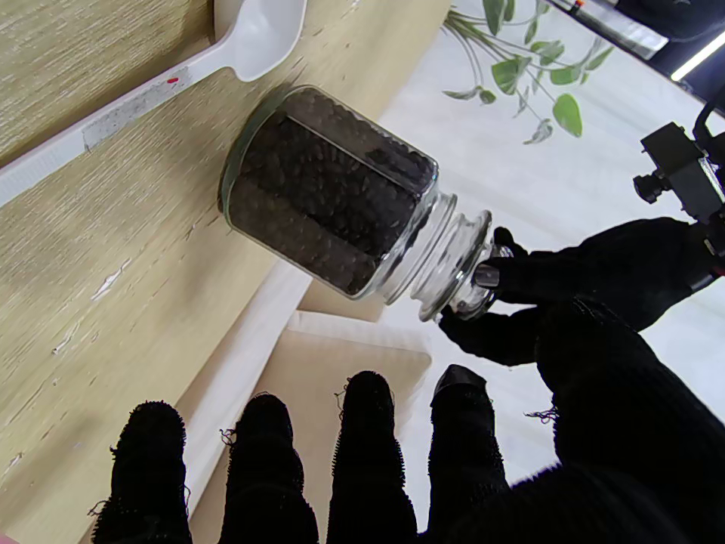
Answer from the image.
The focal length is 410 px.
- Ignore everything else; how wide is the jar? Tell me briefly.
- The jar has a width of 10.9 cm.
- which one is more distant the scoop @ [259, 35] or the jar
Use a full sentence.
- In this photo, of the scoop @ [259, 35] and the jar, the more distant one is the jar.
- Measure the jar @ [332, 197] to the scoop @ [259, 35], straight line. Tell me briefly.
- The jar @ [332, 197] and the scoop @ [259, 35] are 9.8 cm apart.
- length the jar please
Use a full sentence.
- The object referred to as the jar is roughly 17.4 cm long.
